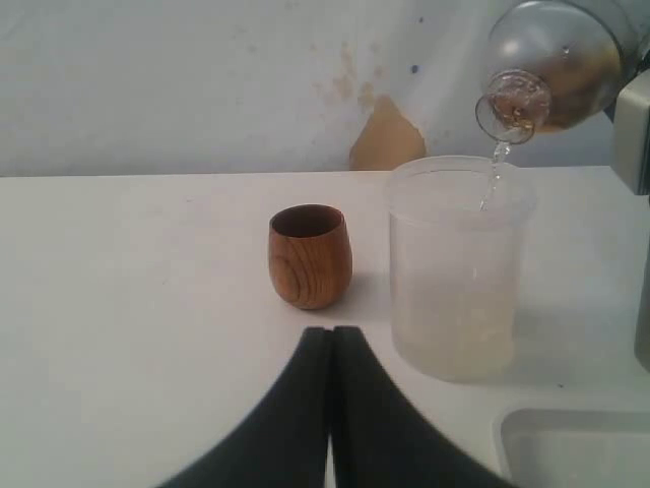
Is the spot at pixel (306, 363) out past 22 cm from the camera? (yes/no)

No

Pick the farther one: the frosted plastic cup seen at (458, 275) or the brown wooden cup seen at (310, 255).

The brown wooden cup, I'd say.

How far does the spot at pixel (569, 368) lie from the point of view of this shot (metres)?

The camera is 0.371 m from the spot at pixel (569, 368).

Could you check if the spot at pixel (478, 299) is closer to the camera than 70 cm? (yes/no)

Yes

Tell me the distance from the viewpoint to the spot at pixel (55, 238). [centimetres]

Close to 58.3 cm.

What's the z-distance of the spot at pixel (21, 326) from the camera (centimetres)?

The camera is 44.8 cm from the spot at pixel (21, 326).

